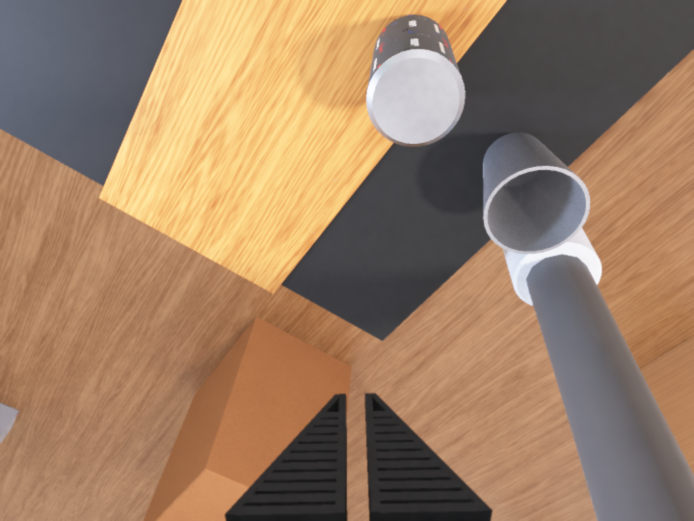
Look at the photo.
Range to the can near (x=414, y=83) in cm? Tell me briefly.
That's 32.8 cm.

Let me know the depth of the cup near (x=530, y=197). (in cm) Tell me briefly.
I'd estimate 47.8 cm.

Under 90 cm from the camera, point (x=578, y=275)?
yes

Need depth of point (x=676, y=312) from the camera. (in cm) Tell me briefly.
I'd say 160.8 cm.

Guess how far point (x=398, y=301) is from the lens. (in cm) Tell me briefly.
Roughly 60.3 cm from the viewpoint.

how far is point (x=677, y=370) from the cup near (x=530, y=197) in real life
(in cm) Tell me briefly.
153.4 cm or so.

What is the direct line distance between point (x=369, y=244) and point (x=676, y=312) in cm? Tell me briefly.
About 148.2 cm.

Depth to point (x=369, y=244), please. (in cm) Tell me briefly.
The camera is 55.8 cm from point (x=369, y=244).

